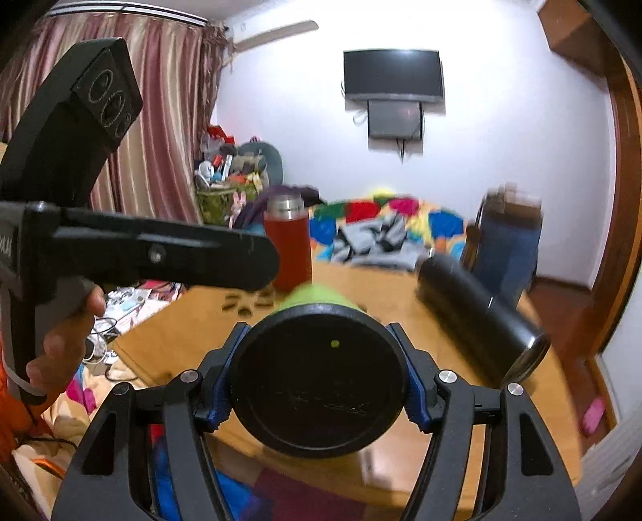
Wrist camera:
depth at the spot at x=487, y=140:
4.3 feet
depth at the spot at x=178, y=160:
5.5 feet
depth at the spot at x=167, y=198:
5.5 feet
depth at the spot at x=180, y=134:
5.4 feet
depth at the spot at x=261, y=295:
1.1 feet
